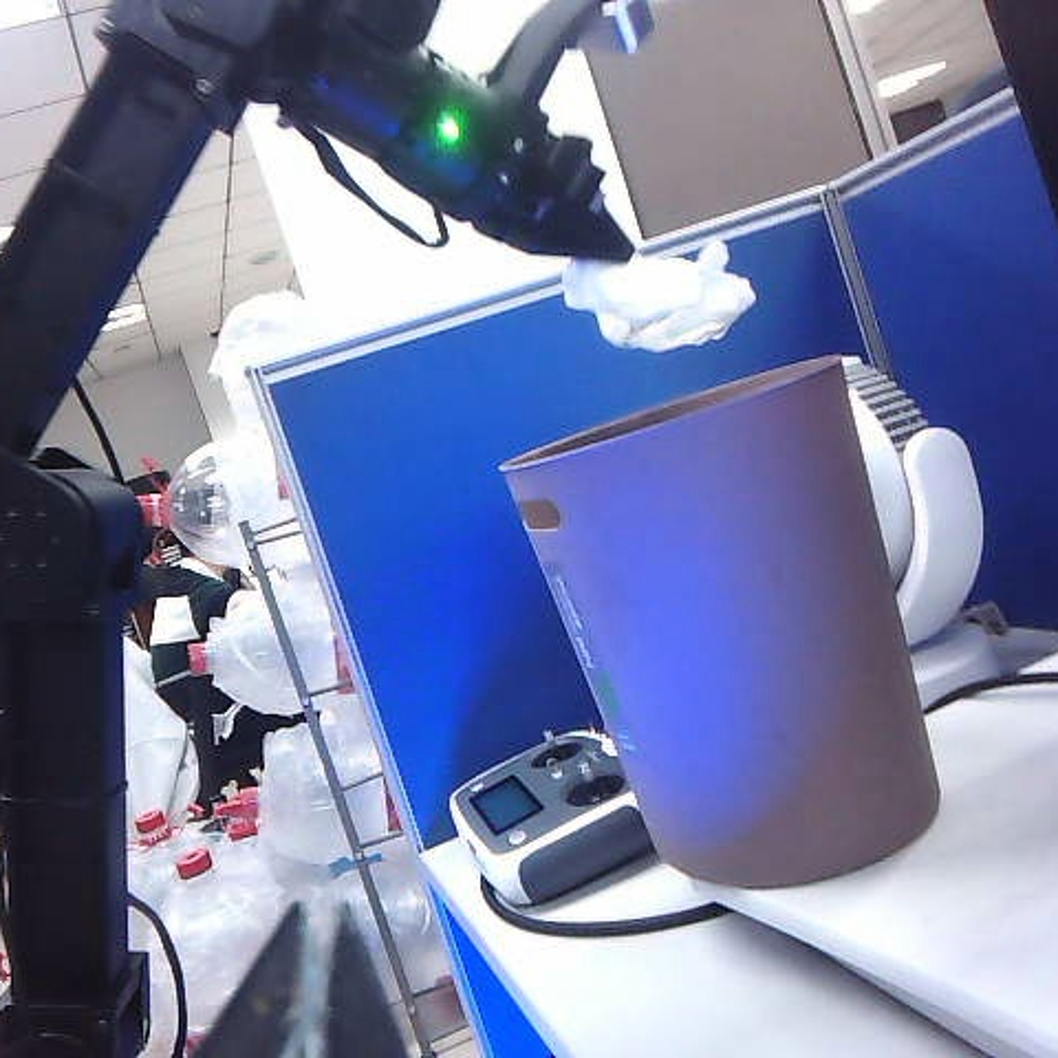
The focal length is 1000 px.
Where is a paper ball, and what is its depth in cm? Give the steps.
Position in the image: (660, 298)
Edge pixels: (653, 256), (667, 348)
Apparent size = √((667 − 653)² + (348 − 256)²) = 93 px
True size ≈ 5.0 cm
Distance from the camera = focal length × true size / apparent size = 1000 × 5.0 / 93 = 53.8 cm
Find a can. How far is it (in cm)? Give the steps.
Position in the image: (730, 629)
Edge pixels: (594, 690), (894, 593)
Apparent size = √((894 − 594)² + (690 − 593)²) = 315 px
True size ≈ 16.6 cm
Distance from the camera = focal length × true size / apparent size = 1000 × 16.6 / 315 = 52.7 cm
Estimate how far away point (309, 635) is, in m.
1.847
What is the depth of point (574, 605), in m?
0.560
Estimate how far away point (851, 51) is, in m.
2.274
